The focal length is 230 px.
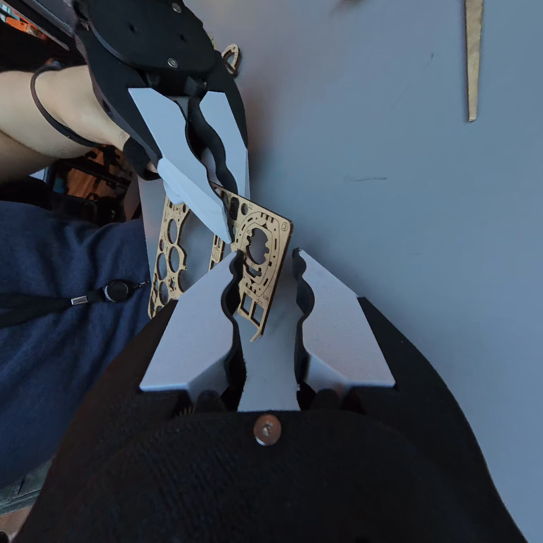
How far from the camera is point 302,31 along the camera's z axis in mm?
196

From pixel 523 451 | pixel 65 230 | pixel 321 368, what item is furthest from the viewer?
pixel 65 230

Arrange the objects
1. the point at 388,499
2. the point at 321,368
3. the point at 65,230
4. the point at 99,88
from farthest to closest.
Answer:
1. the point at 65,230
2. the point at 99,88
3. the point at 321,368
4. the point at 388,499

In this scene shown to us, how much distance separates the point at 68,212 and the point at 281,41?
2.10 metres

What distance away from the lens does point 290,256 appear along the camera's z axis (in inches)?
6.66

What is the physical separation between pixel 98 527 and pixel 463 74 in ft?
0.69

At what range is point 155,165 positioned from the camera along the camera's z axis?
5.57 inches

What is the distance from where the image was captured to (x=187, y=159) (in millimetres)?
141

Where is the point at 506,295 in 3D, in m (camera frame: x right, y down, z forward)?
(0.101, 0.010, 0.098)

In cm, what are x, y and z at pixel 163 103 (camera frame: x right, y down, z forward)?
(-6.6, -10.2, 13.8)

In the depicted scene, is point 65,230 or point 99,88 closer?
point 99,88

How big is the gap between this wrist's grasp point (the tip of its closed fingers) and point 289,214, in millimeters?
41

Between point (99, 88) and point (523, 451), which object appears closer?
point (523, 451)

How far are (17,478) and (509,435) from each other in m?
0.42

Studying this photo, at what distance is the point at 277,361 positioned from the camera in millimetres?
163

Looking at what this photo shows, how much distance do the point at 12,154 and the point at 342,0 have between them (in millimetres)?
403

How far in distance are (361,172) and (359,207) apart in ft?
0.08

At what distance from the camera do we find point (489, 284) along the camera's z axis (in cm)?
10.1

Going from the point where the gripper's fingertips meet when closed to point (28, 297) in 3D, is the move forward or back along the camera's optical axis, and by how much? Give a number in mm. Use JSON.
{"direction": "forward", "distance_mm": 94}

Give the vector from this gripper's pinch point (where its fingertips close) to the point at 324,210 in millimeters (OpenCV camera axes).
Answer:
(38, -29, 5)

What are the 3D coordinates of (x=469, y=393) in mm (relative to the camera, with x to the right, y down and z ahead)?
(87, 54, 100)

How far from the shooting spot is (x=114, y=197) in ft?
8.13

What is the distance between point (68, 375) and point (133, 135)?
27.7cm

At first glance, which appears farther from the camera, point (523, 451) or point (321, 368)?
point (523, 451)

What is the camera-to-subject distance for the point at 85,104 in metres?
0.17

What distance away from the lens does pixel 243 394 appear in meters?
0.18

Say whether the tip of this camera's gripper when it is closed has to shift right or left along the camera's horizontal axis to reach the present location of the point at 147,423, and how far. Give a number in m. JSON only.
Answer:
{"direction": "left", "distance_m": 0.028}
